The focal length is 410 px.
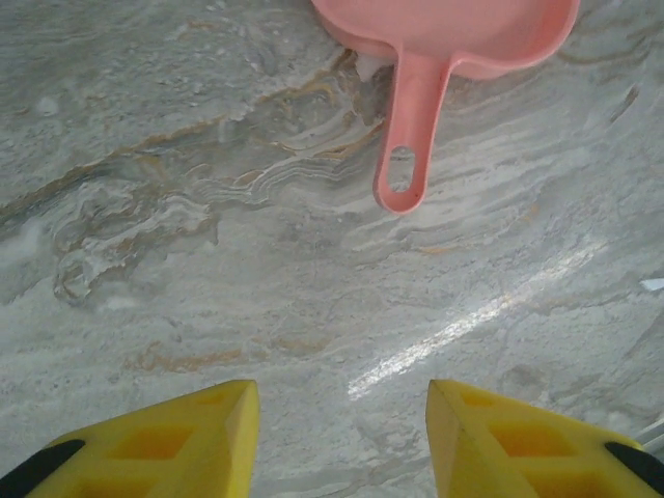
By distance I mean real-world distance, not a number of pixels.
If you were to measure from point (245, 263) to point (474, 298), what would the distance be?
139 millimetres

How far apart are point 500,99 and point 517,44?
2.9 cm

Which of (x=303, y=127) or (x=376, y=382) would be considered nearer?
(x=303, y=127)

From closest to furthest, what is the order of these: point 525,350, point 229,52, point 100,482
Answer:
point 100,482 → point 229,52 → point 525,350

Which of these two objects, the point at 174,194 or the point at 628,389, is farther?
the point at 628,389

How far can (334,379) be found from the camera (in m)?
0.25

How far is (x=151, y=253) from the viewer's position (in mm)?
235

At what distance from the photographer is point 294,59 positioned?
222 millimetres

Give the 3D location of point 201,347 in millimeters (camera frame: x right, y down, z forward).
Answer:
(-81, 59, 245)

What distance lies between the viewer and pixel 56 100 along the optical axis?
220 millimetres

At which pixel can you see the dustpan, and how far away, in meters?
(457, 31), 0.220 meters

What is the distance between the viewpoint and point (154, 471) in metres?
0.06

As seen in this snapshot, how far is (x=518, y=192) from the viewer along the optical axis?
0.24m

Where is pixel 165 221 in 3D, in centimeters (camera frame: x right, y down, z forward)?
(-9.8, -1.6, 23.2)

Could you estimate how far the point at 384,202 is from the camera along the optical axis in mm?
187

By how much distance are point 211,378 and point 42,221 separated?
133mm

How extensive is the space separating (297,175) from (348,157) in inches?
1.21

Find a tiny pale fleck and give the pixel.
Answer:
(652, 283)

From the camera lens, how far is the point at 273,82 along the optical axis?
0.22 meters
